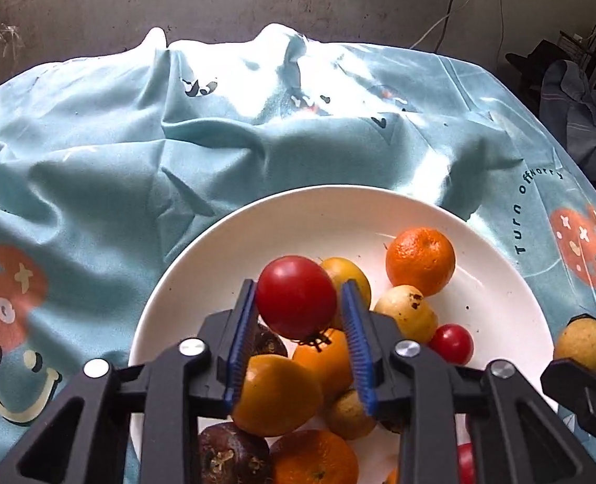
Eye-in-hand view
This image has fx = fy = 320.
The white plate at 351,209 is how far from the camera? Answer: 0.217 m
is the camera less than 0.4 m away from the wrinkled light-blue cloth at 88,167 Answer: Yep
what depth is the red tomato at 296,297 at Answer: 0.105 m
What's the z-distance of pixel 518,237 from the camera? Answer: 0.244 m
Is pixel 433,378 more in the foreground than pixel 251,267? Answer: Yep
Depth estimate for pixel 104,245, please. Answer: 0.187 m
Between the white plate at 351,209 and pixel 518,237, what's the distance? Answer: 0.168 m
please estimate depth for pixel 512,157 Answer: 0.280 m
